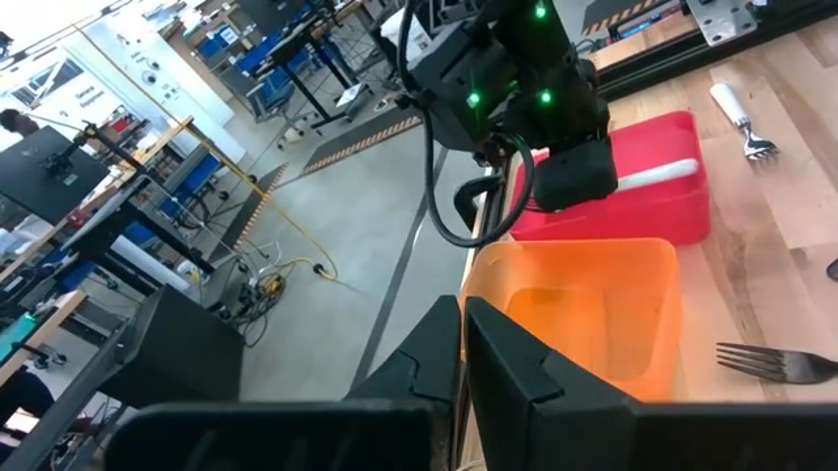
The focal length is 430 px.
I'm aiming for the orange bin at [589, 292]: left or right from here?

right

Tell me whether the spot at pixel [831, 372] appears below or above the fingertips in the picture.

below

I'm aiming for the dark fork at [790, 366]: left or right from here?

right

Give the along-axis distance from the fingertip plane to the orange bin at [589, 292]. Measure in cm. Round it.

27 cm

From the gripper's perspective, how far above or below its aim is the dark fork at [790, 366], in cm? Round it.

12 cm down

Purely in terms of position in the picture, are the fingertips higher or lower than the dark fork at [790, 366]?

higher

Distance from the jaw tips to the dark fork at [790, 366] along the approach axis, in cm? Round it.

14 cm

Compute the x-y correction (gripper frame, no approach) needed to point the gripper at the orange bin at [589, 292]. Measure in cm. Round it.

15 cm right, 13 cm down

